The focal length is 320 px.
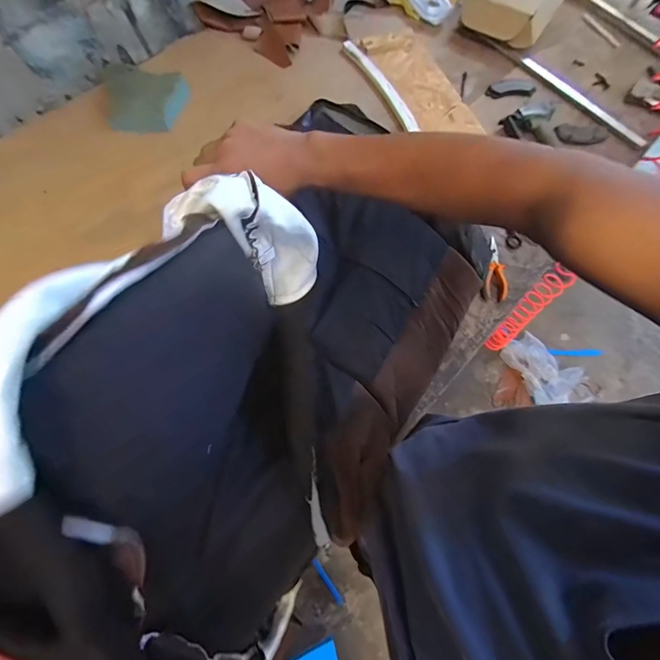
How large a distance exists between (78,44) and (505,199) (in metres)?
1.209

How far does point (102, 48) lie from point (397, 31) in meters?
0.905

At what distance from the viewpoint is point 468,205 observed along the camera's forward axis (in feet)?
1.007

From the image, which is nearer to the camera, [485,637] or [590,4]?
[485,637]

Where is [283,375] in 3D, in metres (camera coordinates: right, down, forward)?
(-0.060, 0.060, 0.419)

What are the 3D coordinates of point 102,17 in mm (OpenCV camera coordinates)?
(-609, -838, 860)

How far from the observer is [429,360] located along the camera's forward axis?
635 millimetres

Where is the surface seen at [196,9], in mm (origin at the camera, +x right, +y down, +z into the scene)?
(-405, -972, 975)

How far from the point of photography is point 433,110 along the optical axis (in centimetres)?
91.8

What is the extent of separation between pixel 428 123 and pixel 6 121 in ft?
3.732

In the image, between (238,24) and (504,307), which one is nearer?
(504,307)

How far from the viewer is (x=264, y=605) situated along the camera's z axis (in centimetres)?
49.8

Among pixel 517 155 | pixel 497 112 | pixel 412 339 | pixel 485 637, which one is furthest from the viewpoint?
pixel 497 112

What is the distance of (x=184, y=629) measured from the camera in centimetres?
34.8

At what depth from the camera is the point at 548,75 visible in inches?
38.33

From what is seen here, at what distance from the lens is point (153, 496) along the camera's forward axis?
200mm

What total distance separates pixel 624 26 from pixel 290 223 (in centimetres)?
149.5

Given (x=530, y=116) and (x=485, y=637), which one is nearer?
(x=485, y=637)

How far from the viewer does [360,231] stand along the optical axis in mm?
637

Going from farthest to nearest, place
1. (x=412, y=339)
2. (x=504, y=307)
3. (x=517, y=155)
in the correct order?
(x=504, y=307) → (x=412, y=339) → (x=517, y=155)

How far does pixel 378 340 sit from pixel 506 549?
430 millimetres

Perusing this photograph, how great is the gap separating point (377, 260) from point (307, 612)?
1.425 meters

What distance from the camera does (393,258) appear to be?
0.643 m
